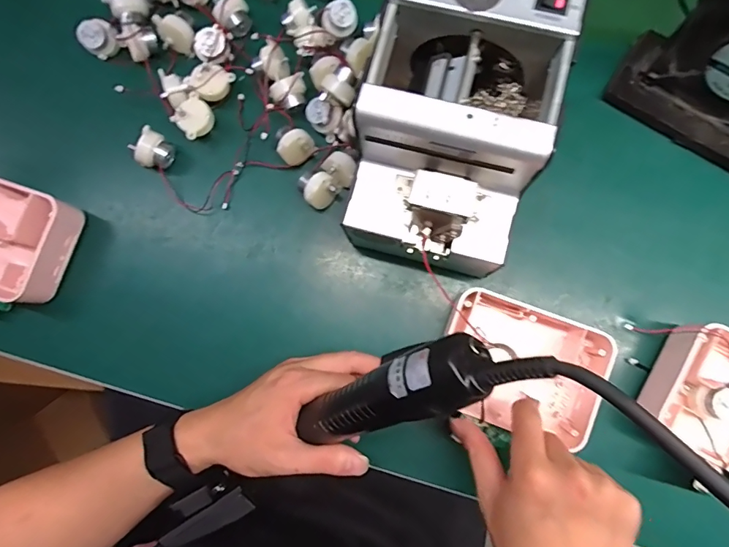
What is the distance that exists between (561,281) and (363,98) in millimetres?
247

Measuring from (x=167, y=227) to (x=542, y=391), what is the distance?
37.3 centimetres

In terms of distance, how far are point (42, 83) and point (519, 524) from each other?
816 mm

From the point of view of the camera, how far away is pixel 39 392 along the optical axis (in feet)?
2.864

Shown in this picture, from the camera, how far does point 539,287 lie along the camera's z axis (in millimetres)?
398

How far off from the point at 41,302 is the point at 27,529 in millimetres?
189

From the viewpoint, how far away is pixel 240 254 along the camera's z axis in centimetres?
42.1

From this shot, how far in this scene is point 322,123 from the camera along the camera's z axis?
406 millimetres

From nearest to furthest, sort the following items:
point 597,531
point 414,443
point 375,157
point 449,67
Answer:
point 597,531, point 449,67, point 375,157, point 414,443

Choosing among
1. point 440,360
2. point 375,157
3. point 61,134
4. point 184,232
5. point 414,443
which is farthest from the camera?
point 61,134

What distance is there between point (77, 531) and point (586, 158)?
0.524m

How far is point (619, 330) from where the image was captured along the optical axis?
387 mm

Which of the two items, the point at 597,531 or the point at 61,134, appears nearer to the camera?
the point at 597,531

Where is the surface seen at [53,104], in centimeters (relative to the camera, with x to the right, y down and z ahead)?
(-48.9, -26.5, 71.0)

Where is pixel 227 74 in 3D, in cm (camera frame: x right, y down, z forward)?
(-12.7, -18.5, 41.5)

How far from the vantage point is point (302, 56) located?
0.403 m

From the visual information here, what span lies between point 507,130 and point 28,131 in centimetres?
80.6

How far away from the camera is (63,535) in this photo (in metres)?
0.330

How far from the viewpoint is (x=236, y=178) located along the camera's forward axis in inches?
16.76

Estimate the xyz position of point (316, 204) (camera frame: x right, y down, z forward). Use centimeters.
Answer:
(-4.3, -6.3, 40.4)

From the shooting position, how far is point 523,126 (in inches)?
10.48

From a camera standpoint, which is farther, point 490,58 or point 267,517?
point 267,517

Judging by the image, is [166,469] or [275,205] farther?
[275,205]
